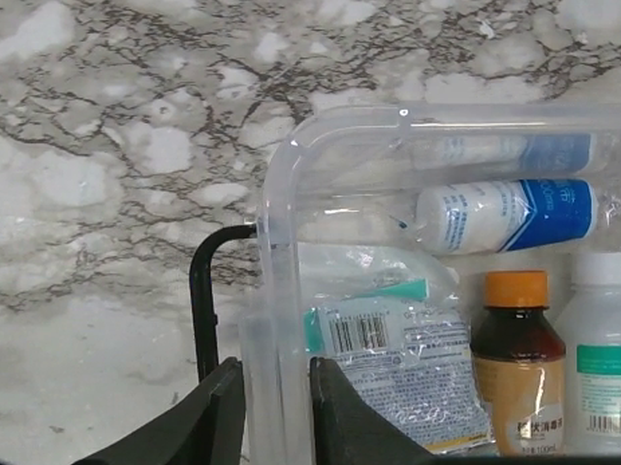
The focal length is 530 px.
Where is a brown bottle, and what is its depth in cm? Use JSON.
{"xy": [519, 354], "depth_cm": 24.5}
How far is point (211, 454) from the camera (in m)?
0.094
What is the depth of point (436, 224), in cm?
24.6
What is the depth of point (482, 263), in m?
0.277
